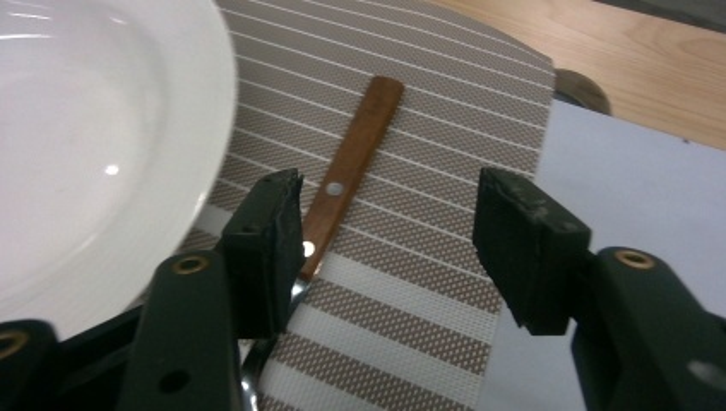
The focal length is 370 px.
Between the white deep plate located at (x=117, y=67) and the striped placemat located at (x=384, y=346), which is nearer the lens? It's the striped placemat.
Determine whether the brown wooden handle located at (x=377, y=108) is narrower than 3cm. Yes
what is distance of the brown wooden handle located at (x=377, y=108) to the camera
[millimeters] About 167mm.
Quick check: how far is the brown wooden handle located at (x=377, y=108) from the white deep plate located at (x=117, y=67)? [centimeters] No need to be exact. Just about 12cm.
